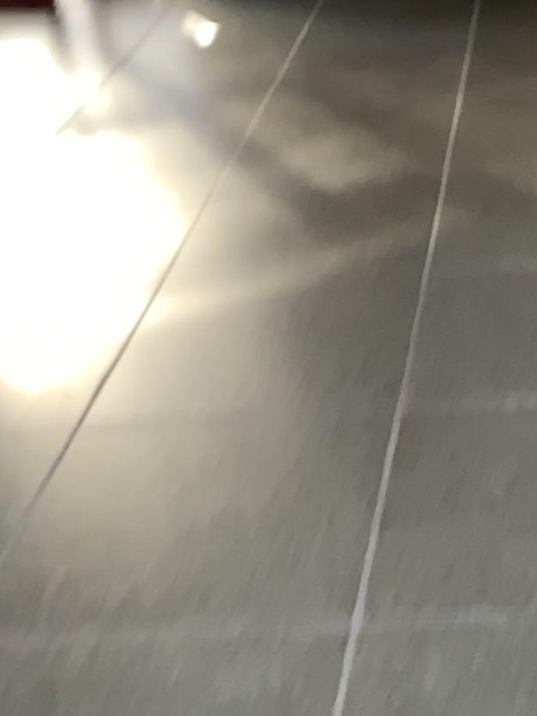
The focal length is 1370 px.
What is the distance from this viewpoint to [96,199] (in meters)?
4.22

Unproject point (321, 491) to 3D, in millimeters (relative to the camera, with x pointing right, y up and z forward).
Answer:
(102, -250, 2592)

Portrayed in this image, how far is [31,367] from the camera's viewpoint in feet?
10.7

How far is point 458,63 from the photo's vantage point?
494 cm

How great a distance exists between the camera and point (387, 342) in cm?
308

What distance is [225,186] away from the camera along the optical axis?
13.7ft

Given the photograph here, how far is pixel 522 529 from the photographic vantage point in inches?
93.3

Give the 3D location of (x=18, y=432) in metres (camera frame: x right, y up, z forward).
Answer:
(-0.53, -0.16, 3.00)

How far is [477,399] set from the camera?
2.79 meters

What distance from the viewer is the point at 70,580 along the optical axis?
2.48 meters

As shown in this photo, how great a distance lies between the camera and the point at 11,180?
449 centimetres
